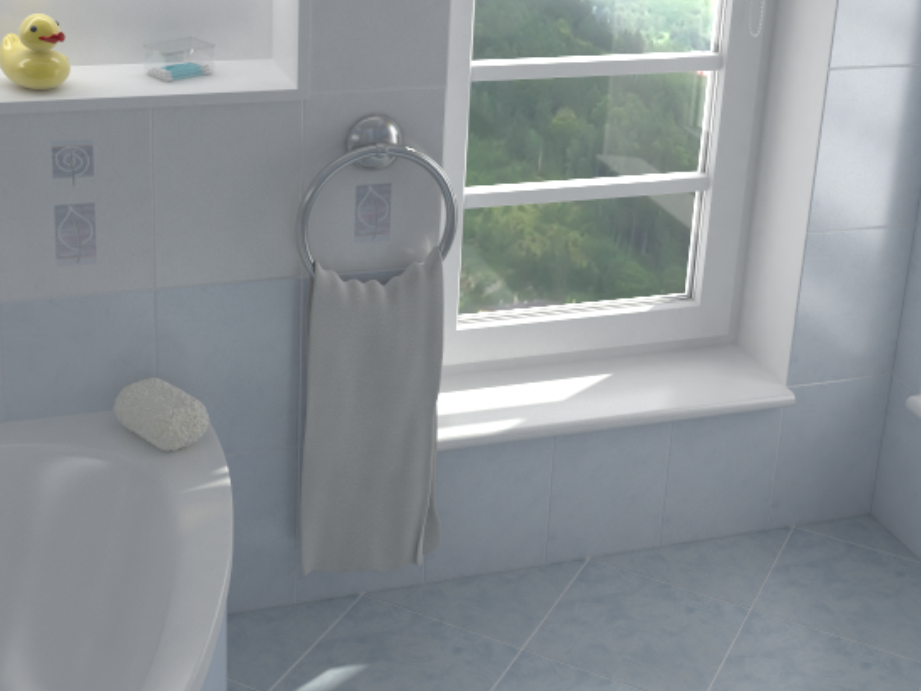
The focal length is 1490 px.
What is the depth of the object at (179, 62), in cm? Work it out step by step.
Edges: (145, 64), (214, 53)
Physical size ≈ 11.7 cm
Size in pixels = √((214 - 145)² + (64 - 53)²) = 70 px
Distance = focal length · physical size / size in pixels = 1490 · 11.7 / 70 = 249.0 cm
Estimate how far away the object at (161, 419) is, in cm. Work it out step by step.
Edges: (123, 388), (200, 439)
Physical size ≈ 15.4 cm
Size in pixels = √((200 - 123)² + (439 - 388)²) = 92 px
Distance = focal length · physical size / size in pixels = 1490 · 15.4 / 92 = 249.4 cm
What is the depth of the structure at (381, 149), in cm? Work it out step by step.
Edges: (298, 213), (459, 213)
Physical size ≈ 27.8 cm
Size in pixels = 459 - 298 = 161 px
Distance = focal length · physical size / size in pixels = 1490 · 27.8 / 161 = 257.3 cm
